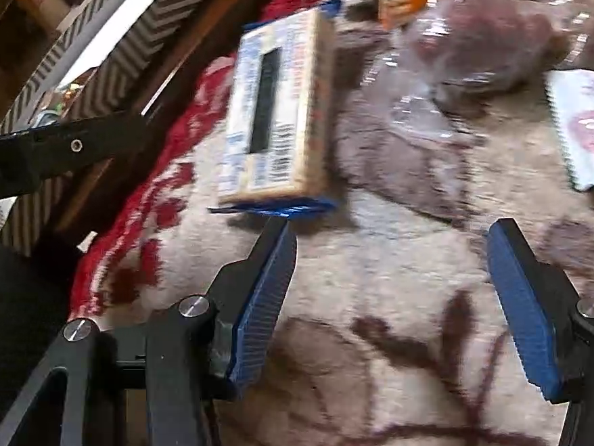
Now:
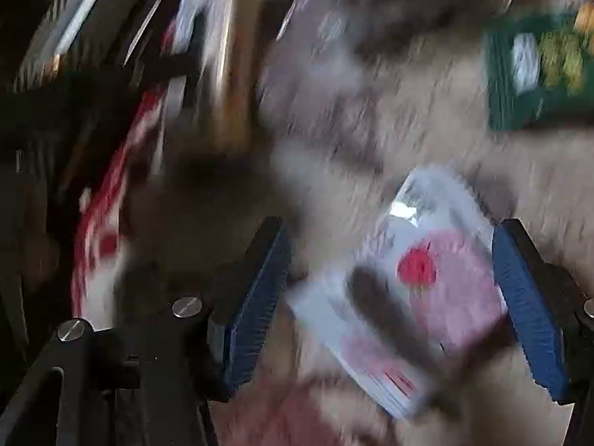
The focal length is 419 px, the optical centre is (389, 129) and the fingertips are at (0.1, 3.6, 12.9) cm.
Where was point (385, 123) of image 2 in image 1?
[470, 179]
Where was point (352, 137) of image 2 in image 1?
[436, 191]
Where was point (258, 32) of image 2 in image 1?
[334, 82]
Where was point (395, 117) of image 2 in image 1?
[483, 172]
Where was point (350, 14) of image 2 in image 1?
[439, 73]
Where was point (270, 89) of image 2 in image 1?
[348, 139]
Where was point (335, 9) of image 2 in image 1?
[423, 68]
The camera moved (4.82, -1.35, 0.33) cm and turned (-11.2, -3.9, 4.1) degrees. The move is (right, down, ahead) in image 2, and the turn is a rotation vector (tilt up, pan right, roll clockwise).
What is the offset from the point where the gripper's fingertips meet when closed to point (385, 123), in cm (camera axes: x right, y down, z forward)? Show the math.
Match in image 1: (470, 179)
Lens distortion: small
Corrected for the turn = (470, 179) rotated by (11.2, 3.9, -4.1) degrees = (500, 90)
Shift in x = 500 - 385 = 115 px
Pixels from centre = 500 - 389 = 111 px
Depth = (focal length * move right - pixels from centre * move ahead) / shift = (419 * 4.82 - 111 * 0.33) / 115 = (2019.58 - 36.63) / 115 = 1982.95 / 115 = 17.2 cm
Right of the camera = (x - centre x) * depth / focal length = (385 - 389) * 17.2 / 419 = -0.2 cm
Down from the camera = (y - centre y) * depth / focal length = (123 - 129) * 17.2 / 419 = -0.2 cm
Offset = (right, down, depth) - fingertips = (-0.2, -0.2, 17.2) - (0.1, 3.6, 12.9) = (-0.3, -3.8, 4.3) cm
Would closing now pinch that exact spot? no
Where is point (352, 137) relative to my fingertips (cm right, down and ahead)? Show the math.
Match in image 1: (436, 191)
Lens distortion: small
Corrected for the turn = (436, 191) rotated by (11.2, 3.9, -4.1) degrees = (466, 104)
Shift in x = 466 - 352 = 114 px
Pixels from centre = 466 - 389 = 77 px
Depth = (focal length * move right - pixels from centre * move ahead) / shift = (419 * 4.82 - 77 * 0.33) / 114 = (2019.58 - 25.41) / 114 = 1994.17 / 114 = 17.5 cm
Right of the camera = (x - centre x) * depth / focal length = (352 - 389) * 17.5 / 419 = -1.5 cm
Down from the camera = (y - centre y) * depth / focal length = (137 - 129) * 17.5 / 419 = 0.3 cm
Offset = (right, down, depth) - fingertips = (-1.5, 0.3, 17.5) - (0.1, 3.6, 12.9) = (-1.6, -3.3, 4.6) cm
Would closing now pinch that exact spot? no
